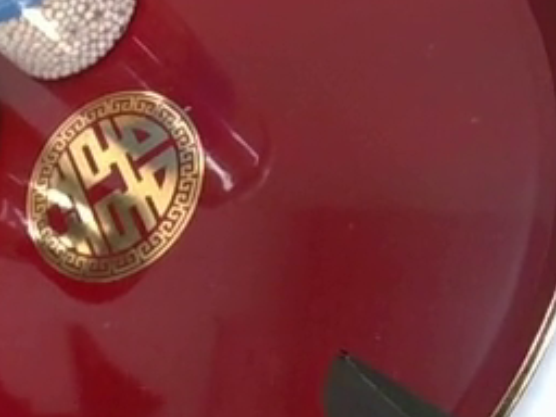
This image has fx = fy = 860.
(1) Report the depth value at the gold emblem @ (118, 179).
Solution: 0.291 m.
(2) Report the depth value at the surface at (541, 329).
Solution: 0.207 m.
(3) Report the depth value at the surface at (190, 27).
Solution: 0.304 m.
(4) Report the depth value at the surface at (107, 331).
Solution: 0.272 m.
